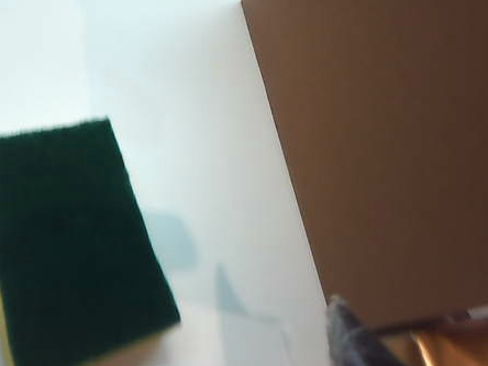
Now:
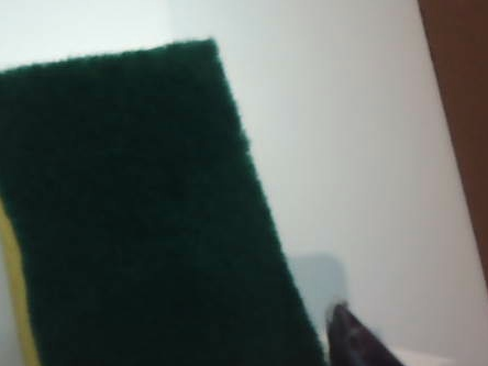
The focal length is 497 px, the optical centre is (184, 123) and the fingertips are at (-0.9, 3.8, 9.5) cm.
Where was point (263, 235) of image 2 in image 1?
[136, 227]
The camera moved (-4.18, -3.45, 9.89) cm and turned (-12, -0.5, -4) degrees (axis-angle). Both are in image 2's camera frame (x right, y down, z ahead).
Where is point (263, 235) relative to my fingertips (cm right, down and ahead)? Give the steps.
Same point in image 1: (136, 227)
Lens distortion: small
Corrected for the turn = (136, 227) rotated by (12, 0.5, 4) degrees = (138, 118)
Shift in x = 138 − 263 = -125 px
Pixels from centre = 138 − 184 = -46 px
Depth = (focal length × move right − pixels from centre × move ahead) ÷ shift = (497 × (-4.18) − (-46) × 9.89) ÷ (-125) = (-2077.46 − (-454.94)) ÷ (-125) = -1622.52 ÷ (-125) = 13.0 cm
Right of the camera = (x − centre x) × depth ÷ focal length = (263 − 184) × 13.0 ÷ 497 = 2.1 cm
Down from the camera = (y − centre y) × depth ÷ focal length = (235 − 123) × 13.0 ÷ 497 = 2.9 cm
From the fingertips = (right, down, depth) − fingertips = (2.1, 2.9, 13.0) − (-0.9, 3.8, 9.5) = (3.0, -0.9, 3.5) cm
Would closing now pinch that exact spot? no
